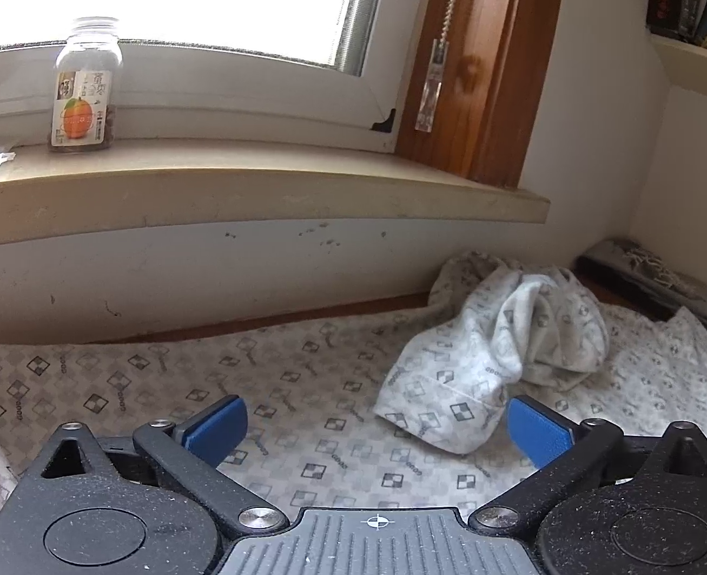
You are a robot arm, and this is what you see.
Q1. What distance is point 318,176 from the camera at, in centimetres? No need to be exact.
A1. 22 cm

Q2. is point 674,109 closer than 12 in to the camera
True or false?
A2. false

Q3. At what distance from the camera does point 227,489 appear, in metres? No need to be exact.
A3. 0.07 m

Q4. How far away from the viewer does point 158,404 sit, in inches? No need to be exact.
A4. 7 in

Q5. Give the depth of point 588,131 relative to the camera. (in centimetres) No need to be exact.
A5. 46 cm

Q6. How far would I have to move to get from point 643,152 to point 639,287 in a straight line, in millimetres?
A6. 334 mm

